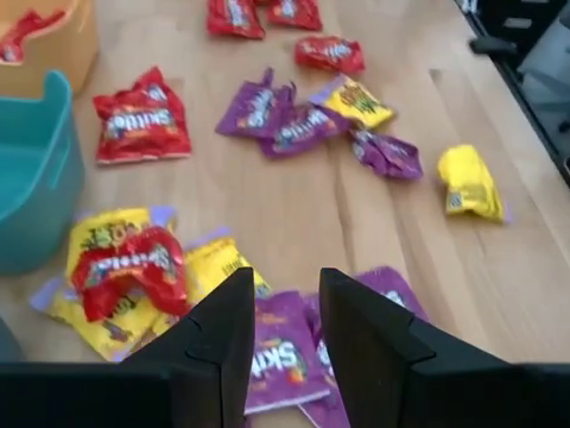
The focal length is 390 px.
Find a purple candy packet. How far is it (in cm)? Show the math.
Location: (386, 153)
Endpoints: (353, 147), (421, 164)
Size in pixels = sqrt((421 - 353)^2 + (164 - 147)^2) = 70 px
True size: about 6.4 cm
Depth = focal length * true size / size in pixels = 390 * 6.4 / 70 = 35.7 cm
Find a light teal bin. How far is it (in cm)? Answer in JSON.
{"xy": [8, 137], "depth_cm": 32.2}
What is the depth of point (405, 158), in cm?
35.4
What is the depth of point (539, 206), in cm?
34.8
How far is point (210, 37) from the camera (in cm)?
45.4
